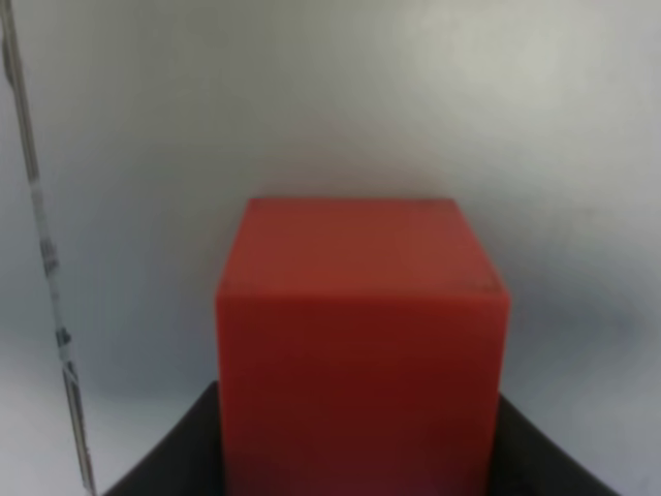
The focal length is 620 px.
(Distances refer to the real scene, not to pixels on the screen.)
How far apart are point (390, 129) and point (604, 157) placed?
0.043m

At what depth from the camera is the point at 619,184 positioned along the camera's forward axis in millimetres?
127

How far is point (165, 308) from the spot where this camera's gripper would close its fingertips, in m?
0.046

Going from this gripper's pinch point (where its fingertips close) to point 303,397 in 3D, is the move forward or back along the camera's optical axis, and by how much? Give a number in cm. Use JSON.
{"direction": "back", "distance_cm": 3.4}

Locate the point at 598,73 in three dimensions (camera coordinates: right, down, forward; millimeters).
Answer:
(49, -33, 118)

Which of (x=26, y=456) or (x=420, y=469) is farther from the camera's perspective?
(x=26, y=456)

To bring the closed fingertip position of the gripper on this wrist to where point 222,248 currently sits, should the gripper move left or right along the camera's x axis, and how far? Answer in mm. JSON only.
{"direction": "left", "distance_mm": 27}

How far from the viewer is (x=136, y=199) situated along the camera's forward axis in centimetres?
12.6

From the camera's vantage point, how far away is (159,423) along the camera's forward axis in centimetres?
14.8

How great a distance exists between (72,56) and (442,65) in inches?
2.67

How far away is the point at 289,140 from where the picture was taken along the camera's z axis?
12.2 centimetres

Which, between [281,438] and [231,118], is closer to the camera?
[281,438]

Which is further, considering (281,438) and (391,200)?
(391,200)

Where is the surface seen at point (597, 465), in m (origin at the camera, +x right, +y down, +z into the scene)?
(0.064, 0.052, 0.155)

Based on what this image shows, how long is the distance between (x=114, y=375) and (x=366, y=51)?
90mm

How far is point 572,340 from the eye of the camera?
0.141 meters

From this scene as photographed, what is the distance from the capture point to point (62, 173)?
0.124 metres

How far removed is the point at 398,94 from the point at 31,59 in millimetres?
68

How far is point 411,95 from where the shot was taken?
4.68 inches

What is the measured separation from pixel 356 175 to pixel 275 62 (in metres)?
0.026

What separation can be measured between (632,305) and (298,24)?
0.301 ft

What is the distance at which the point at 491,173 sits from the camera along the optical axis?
12.5 centimetres

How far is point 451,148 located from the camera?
123 mm

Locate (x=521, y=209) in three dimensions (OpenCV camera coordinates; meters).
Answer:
(0.038, -0.009, 0.128)

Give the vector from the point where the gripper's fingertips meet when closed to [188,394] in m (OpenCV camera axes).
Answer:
(-0.037, 0.003, 0.021)
